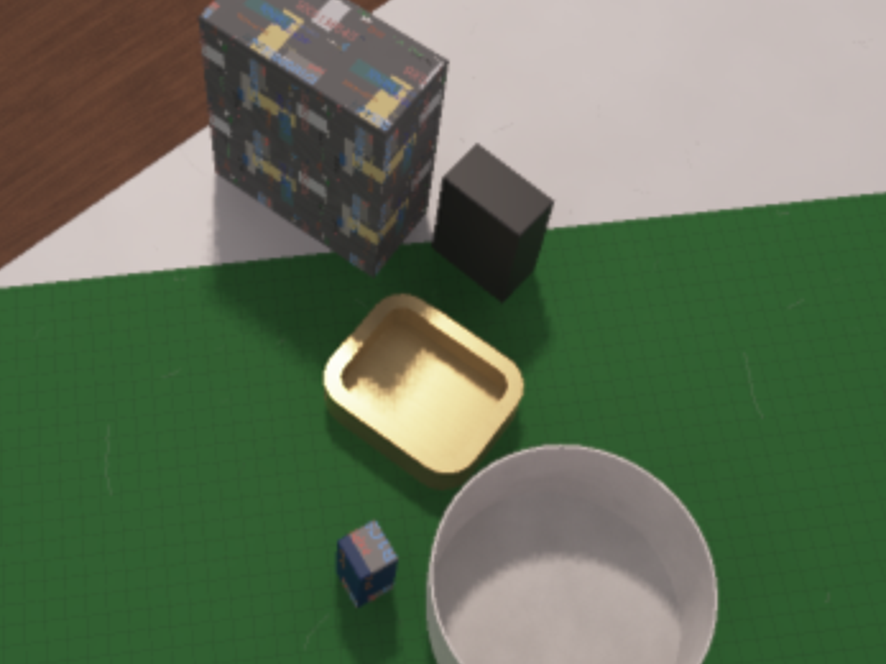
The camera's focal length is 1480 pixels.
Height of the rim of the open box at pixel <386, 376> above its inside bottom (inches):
0.8 inches
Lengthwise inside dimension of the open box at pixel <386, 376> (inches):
3.0 inches
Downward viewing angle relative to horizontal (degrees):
65°
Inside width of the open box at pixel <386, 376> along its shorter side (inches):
2.3 inches
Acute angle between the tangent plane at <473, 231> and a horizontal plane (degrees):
90°
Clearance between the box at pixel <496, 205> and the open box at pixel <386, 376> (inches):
1.5 inches
